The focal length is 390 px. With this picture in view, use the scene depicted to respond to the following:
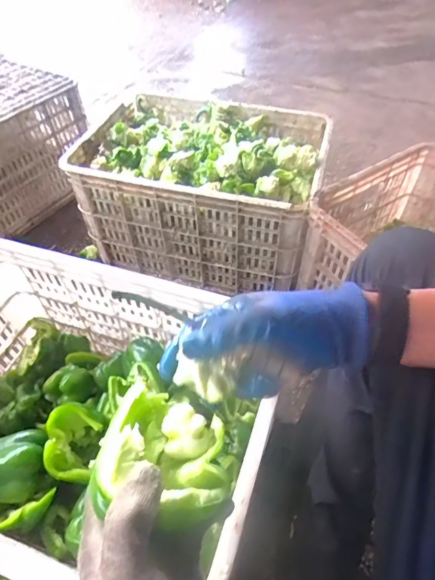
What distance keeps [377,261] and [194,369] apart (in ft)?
0.781

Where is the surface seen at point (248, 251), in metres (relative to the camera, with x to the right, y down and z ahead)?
(0.061, -0.076, 0.774)

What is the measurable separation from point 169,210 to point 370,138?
0.710 metres

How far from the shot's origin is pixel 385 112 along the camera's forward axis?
1.128 meters

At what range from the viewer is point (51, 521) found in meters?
0.517

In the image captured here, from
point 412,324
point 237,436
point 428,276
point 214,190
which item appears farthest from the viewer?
point 214,190

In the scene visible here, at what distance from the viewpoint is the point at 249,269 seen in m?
0.808

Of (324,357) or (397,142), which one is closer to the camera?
(324,357)

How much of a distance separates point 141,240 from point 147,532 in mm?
686

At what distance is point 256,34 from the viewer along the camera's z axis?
1438mm

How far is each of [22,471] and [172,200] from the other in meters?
0.494

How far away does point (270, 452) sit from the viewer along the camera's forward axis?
60.1 centimetres

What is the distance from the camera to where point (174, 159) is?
0.759m

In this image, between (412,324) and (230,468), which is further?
(230,468)

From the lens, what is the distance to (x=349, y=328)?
31.4 centimetres

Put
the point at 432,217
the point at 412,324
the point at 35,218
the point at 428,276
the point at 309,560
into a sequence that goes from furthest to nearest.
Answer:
1. the point at 35,218
2. the point at 432,217
3. the point at 309,560
4. the point at 428,276
5. the point at 412,324

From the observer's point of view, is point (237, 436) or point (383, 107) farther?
point (383, 107)

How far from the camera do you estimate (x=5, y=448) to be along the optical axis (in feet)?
1.772

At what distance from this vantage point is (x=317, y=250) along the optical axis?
0.686m

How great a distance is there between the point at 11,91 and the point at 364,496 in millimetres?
1167

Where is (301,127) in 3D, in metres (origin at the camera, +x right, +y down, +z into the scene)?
(0.180, -0.347, 0.839)

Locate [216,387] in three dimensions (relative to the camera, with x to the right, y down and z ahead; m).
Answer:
(-0.001, 0.075, 0.302)

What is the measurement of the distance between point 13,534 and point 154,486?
391 millimetres
